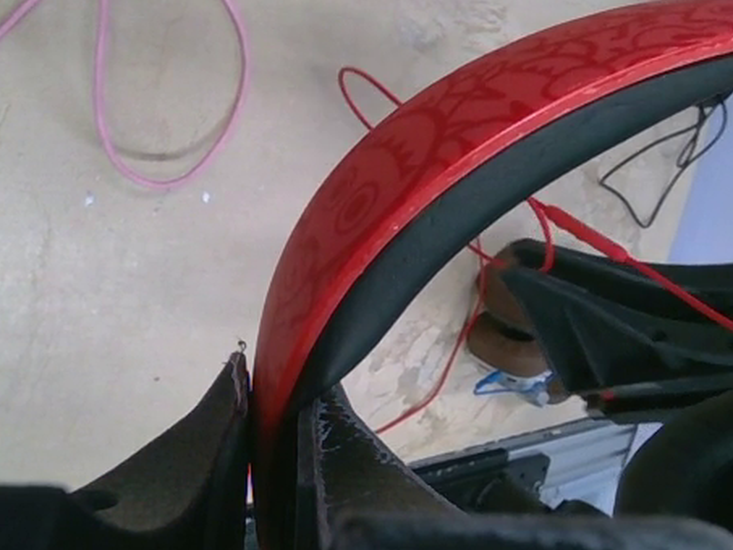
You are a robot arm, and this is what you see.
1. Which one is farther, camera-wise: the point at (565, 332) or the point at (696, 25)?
the point at (565, 332)
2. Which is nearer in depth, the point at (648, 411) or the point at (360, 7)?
the point at (648, 411)
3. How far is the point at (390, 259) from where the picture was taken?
about 10.2 centimetres
